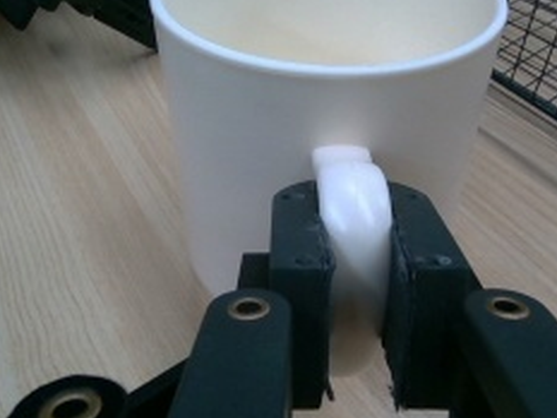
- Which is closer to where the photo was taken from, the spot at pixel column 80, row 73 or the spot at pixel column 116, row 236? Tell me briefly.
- Closer: the spot at pixel column 116, row 236
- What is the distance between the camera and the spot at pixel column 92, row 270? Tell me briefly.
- Roughly 187 millimeters from the viewpoint.
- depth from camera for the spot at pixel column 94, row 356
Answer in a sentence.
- That's 165 millimeters.
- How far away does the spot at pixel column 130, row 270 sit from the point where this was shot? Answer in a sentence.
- The depth is 186 millimeters.
